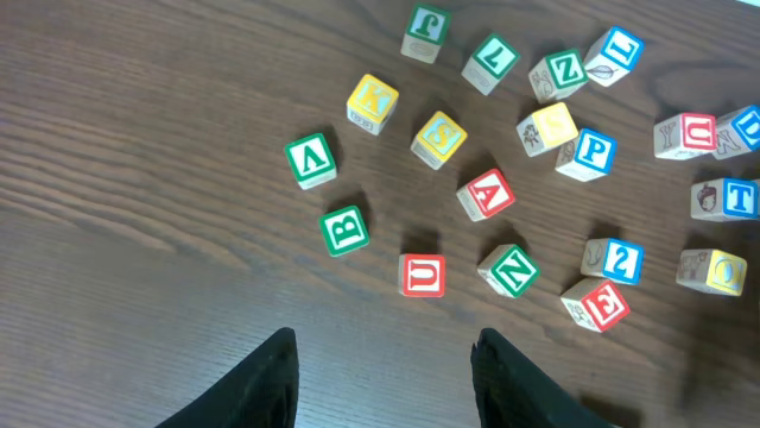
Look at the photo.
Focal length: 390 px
The width across the yellow block @ (x=442, y=136) works out to 2.9cm.
From the image, the width of the cube @ (x=371, y=106) is estimated at 3.3cm.
The estimated depth of the cube @ (x=371, y=106) from the camera is 29.2cm.
